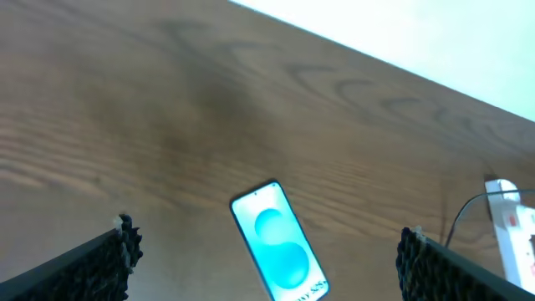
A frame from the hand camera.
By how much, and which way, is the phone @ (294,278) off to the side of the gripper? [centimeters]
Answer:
Right 3.1cm.
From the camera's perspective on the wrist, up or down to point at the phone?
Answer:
Down.
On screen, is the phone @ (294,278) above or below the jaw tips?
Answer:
Below.
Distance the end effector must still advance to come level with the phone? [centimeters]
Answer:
15.9cm.
